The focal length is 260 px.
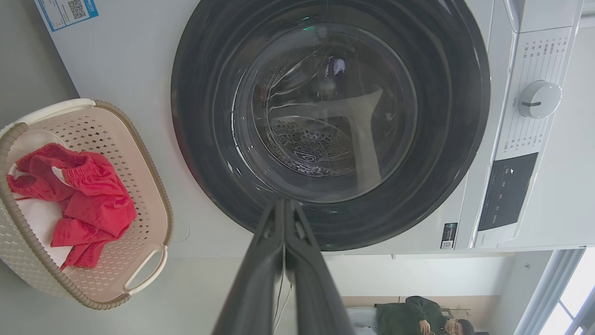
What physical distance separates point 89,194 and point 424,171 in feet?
1.610

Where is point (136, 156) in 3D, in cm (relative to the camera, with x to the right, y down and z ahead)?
(-28.0, -1.8, 43.3)

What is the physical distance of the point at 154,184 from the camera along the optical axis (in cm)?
45.9

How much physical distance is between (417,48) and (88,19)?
473 millimetres

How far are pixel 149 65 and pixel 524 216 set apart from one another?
668 millimetres

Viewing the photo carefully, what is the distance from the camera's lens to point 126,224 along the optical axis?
1.387 feet

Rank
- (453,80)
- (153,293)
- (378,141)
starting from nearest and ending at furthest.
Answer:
1. (453,80)
2. (378,141)
3. (153,293)

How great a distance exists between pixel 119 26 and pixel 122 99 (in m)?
0.109

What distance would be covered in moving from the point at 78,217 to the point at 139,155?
137 millimetres

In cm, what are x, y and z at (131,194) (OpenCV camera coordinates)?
(-30.3, 4.9, 44.8)

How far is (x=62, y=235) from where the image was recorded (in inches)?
13.20

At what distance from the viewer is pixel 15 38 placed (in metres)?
0.377

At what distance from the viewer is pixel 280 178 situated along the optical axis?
0.499 meters

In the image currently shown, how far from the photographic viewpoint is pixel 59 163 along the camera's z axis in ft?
1.079

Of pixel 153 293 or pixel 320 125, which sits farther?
pixel 153 293

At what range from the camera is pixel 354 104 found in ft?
1.458

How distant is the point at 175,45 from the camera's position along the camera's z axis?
1.246 ft

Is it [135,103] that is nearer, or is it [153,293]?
[135,103]

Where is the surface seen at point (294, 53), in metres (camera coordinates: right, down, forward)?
(-0.004, -0.181, 0.416)

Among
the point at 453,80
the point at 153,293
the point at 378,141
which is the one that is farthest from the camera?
the point at 153,293

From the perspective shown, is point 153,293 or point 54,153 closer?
point 54,153

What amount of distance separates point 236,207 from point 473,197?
0.397m

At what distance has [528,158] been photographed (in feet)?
1.264
